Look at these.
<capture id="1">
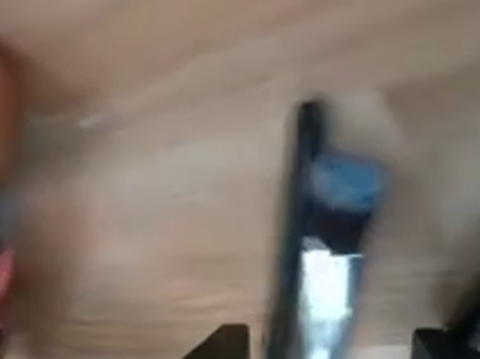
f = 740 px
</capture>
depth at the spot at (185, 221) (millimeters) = 120
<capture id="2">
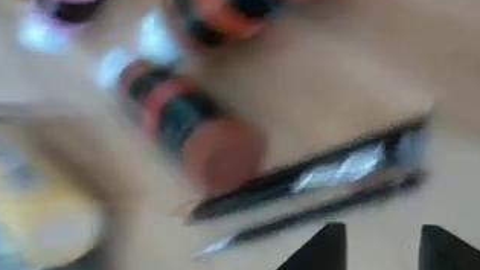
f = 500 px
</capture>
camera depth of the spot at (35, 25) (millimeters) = 333
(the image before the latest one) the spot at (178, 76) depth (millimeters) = 102
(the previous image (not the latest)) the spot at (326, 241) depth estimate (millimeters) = 104
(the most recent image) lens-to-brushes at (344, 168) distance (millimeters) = 176
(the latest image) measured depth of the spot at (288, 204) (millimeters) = 205
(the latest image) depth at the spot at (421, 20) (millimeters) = 155
